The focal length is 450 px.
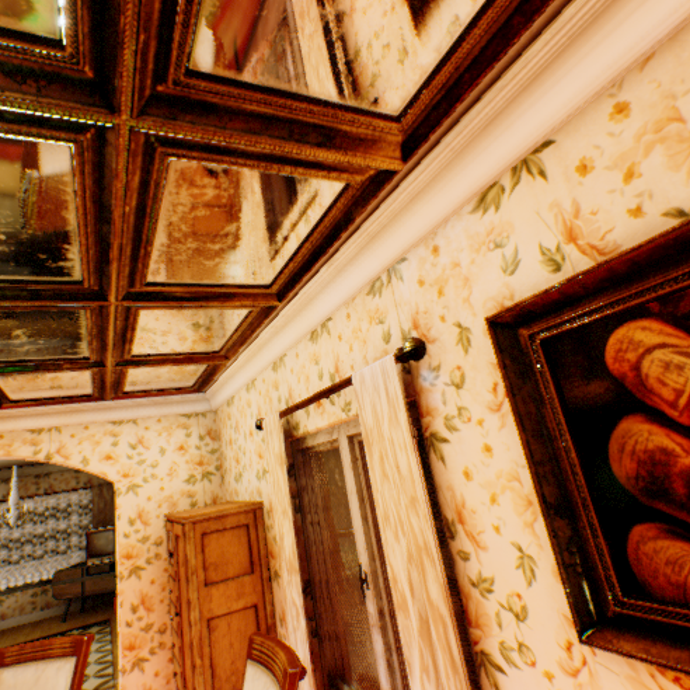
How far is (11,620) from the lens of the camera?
9.38 metres

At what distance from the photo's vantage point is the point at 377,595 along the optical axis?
2596 millimetres

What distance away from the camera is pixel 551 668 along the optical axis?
155 centimetres

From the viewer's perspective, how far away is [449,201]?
1766 millimetres

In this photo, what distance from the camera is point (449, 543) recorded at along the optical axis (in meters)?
1.94

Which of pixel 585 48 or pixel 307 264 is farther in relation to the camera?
pixel 307 264

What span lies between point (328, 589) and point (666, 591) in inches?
99.3

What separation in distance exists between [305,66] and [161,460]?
494cm

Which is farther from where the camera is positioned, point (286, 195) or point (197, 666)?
point (197, 666)

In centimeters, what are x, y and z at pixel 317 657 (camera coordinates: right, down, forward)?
(-20, 214, 324)

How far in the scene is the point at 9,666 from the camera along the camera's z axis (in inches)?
121

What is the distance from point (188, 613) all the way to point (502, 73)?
13.4 ft

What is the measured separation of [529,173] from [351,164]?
0.63 meters

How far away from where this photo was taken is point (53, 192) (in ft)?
5.00

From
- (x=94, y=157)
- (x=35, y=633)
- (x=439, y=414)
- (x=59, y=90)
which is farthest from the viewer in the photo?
(x=35, y=633)

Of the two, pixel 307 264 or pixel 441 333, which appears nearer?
pixel 441 333

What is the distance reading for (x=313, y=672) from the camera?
10.6 ft

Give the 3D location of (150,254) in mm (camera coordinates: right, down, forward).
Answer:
(-910, -426, 2023)

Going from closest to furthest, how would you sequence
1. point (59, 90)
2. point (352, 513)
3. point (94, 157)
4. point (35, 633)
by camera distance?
point (59, 90) → point (94, 157) → point (352, 513) → point (35, 633)

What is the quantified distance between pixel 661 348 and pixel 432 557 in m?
1.17

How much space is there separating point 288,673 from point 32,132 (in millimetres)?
2357

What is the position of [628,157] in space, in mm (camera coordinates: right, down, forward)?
(763, -509, 1227)

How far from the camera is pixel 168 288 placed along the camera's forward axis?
2406mm
